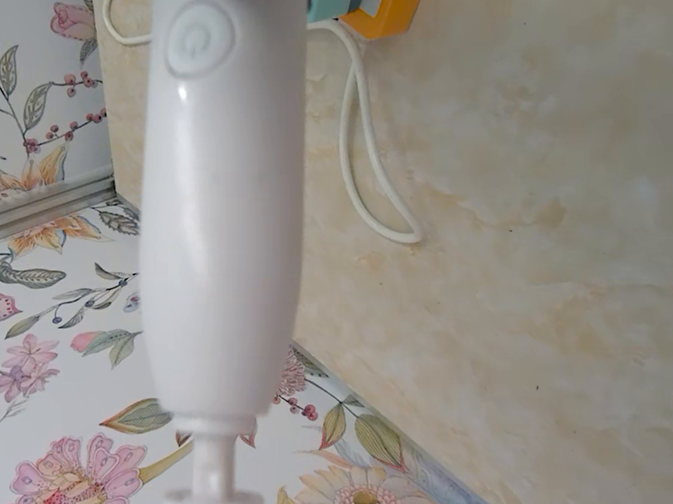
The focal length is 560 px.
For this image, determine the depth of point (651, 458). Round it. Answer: 40 cm
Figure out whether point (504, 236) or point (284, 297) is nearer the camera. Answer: point (284, 297)
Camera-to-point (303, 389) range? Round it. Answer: 63 cm
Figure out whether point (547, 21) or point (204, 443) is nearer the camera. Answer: point (204, 443)
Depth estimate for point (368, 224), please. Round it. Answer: 50 cm
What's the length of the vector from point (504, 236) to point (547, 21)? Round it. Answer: 13 cm
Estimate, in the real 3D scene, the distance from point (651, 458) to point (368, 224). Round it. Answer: 25 cm
